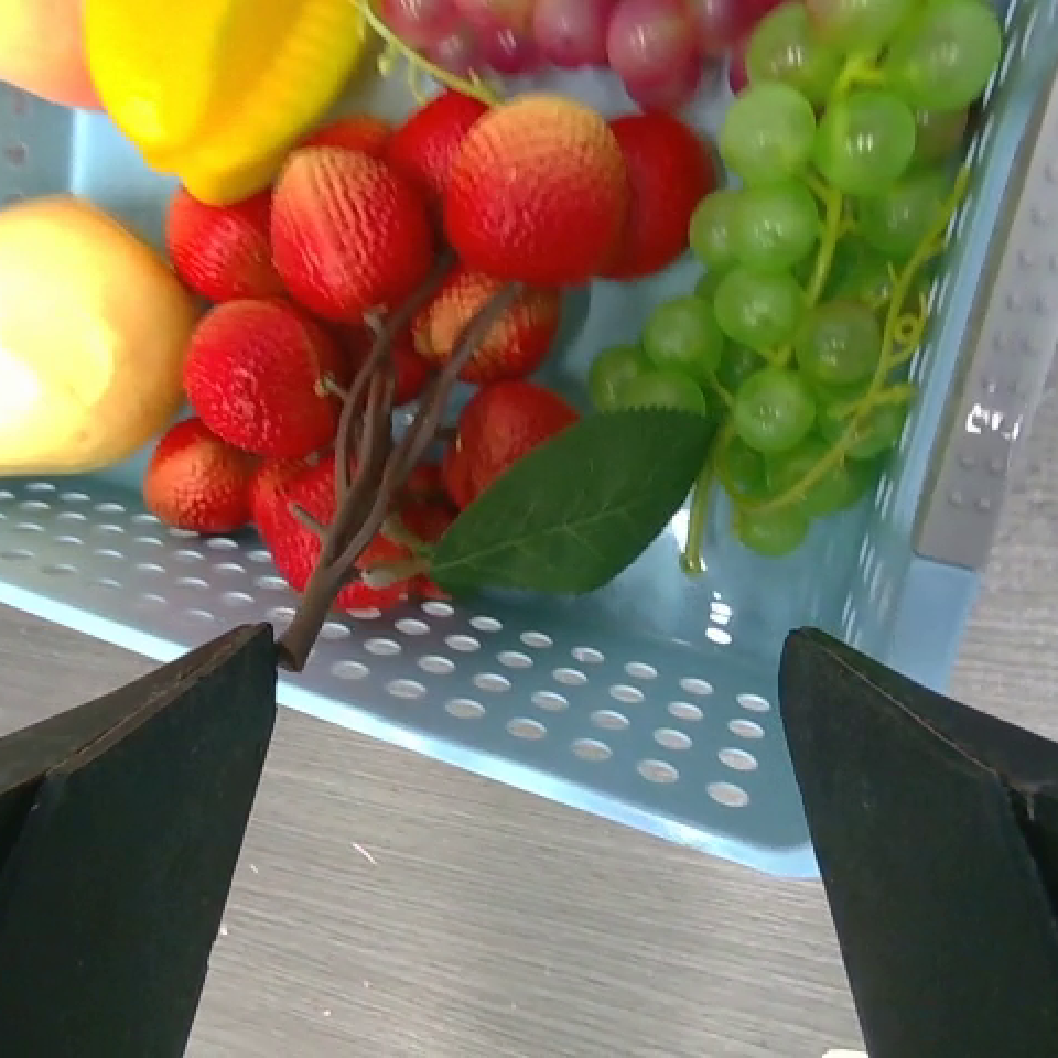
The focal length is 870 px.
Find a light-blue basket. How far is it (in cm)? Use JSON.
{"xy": [620, 704], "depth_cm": 20.3}
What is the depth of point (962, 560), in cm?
14.0
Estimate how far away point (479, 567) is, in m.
0.177
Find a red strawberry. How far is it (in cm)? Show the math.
Location: (536, 188)
Endpoints: (446, 189), (627, 189)
Size in the image = 627 - 446 = 181 px
Actual size ≈ 3.7 cm
Depth = focal length * actual size / size in the image = 870 * 3.7 / 181 = 17.8 cm
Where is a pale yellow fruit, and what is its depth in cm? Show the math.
Location: (47, 325)
Endpoints: (40, 199), (53, 473)
Size in the image = sqrt((53 - 40)^2 + (473 - 199)^2) = 274 px
Actual size ≈ 7.2 cm
Depth = focal length * actual size / size in the image = 870 * 7.2 / 274 = 22.9 cm
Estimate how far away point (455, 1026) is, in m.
0.297
